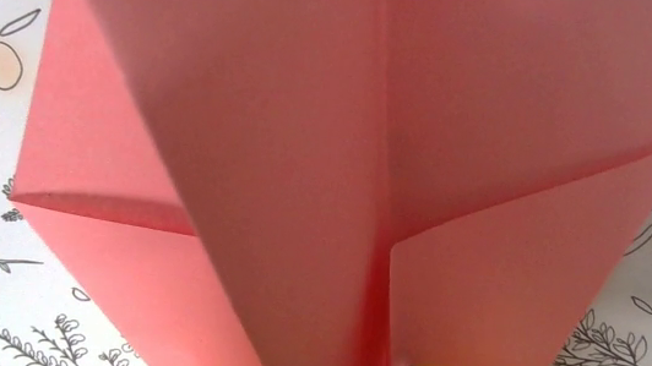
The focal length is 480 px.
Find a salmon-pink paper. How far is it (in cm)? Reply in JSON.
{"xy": [396, 132], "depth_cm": 8.1}
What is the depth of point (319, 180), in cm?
6.6
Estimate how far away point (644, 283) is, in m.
0.092
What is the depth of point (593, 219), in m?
0.085
